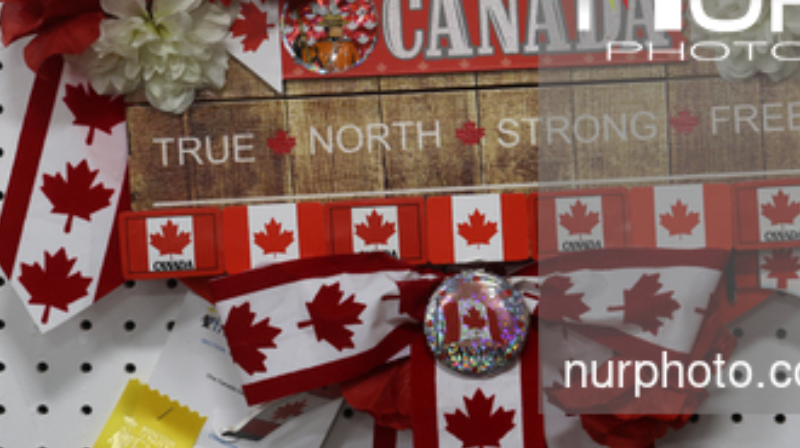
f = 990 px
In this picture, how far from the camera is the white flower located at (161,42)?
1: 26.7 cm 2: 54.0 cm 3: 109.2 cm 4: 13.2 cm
2: 54.0 cm
